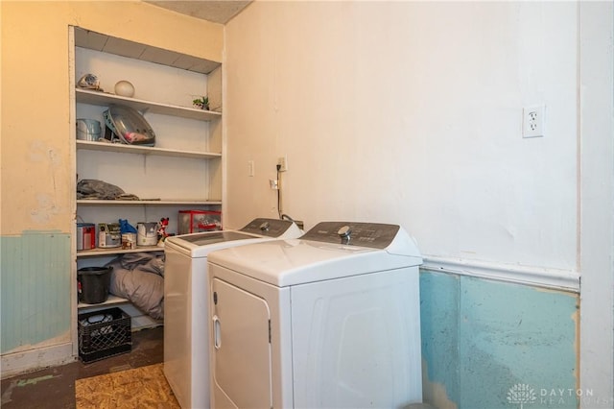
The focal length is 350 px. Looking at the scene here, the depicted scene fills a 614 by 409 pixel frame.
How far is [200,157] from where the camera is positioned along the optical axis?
3471 mm

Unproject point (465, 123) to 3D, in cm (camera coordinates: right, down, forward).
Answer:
(62, -32, 137)

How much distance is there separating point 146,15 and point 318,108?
6.04 ft

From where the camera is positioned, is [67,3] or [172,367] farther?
[67,3]

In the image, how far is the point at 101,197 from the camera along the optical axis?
2734 millimetres

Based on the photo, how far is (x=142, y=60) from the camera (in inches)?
124

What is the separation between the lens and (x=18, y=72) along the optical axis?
2373 millimetres

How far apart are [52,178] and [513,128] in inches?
111

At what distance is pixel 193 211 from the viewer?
10.3 feet

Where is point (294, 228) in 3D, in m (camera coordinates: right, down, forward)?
(-0.07, 0.14, 2.01)

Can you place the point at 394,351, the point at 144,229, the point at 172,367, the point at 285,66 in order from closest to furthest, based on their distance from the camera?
the point at 394,351, the point at 172,367, the point at 285,66, the point at 144,229

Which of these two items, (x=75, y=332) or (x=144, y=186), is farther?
(x=144, y=186)

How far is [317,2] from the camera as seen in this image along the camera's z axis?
6.92ft

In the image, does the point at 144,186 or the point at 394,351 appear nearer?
the point at 394,351

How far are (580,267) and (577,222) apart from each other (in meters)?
0.14

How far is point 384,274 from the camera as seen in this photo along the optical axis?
1321 millimetres

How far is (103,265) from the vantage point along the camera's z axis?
2953 mm

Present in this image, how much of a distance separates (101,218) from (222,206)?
101 cm

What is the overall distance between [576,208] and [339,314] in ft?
2.69

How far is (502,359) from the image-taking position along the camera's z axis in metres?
1.27

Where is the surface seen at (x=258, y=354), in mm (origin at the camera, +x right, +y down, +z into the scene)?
(-162, 503, 1174)

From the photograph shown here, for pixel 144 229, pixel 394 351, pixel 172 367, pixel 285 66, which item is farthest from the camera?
pixel 144 229

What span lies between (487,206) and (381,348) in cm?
66
